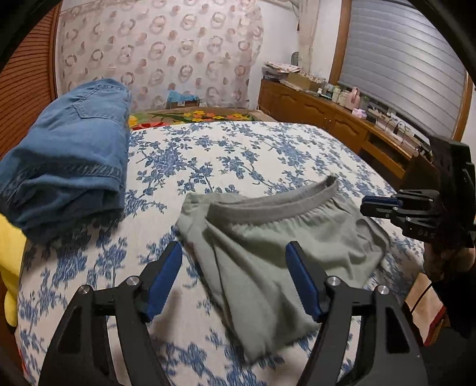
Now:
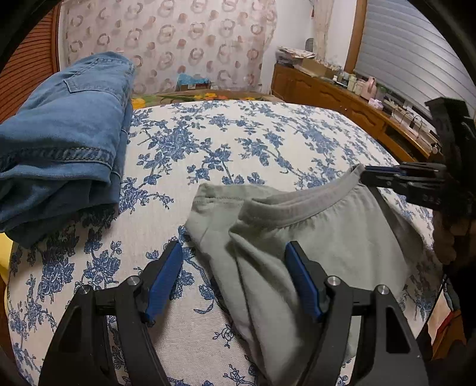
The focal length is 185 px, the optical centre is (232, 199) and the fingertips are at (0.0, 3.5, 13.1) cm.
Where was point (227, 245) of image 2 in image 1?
[206, 236]
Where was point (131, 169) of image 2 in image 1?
[132, 183]
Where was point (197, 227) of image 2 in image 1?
[184, 224]
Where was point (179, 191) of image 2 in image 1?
[171, 200]
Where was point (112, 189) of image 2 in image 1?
[119, 198]
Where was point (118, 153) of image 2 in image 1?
[123, 170]
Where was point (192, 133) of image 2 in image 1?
[181, 153]
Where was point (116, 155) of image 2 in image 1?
[122, 171]
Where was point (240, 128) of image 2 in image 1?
[221, 147]
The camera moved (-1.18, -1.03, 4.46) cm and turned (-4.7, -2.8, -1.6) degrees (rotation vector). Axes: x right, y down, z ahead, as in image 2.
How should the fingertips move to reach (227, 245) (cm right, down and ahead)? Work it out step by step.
Match in image 1: (206, 236)
Lens distortion: small
Corrected for the turn = (206, 236) rotated by (4.7, 2.8, 1.6) degrees = (215, 220)
Parallax in y = 220 − 245 = -25 px
Pixels from centre = 220 − 199 = 21 px
Depth = (focal length × move down − pixels from centre × move ahead) / parallax = (185 × (-1.03) − 21 × 4.46) / (-25) = (-190.55 − 93.66) / (-25) = -284.21 / (-25) = 11.4 cm
Right of the camera = (x − centre x) × depth / focal length = (227 − 232) × 11.4 / 185 = -0.3 cm
Down from the camera = (y − centre y) × depth / focal length = (245 − 199) × 11.4 / 185 = 2.8 cm
From the fingertips = (right, down, depth) − fingertips = (-0.3, 2.8, 11.4) − (0.0, 3.5, 13.1) = (-0.3, -0.7, -1.7) cm
Between the fingers? maybe
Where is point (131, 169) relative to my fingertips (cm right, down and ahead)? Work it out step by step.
Match in image 1: (132, 183)
Lens distortion: too large to triangulate
Depth by eye ≈ 16.8 cm
Right of the camera ≈ -10.4 cm
Down from the camera ≈ -3.1 cm
From the fingertips = (right, down, depth) − fingertips = (-10.4, -3.1, 16.8) − (0.0, 3.5, 13.1) = (-10.4, -6.6, 3.7) cm
Between the fingers? no
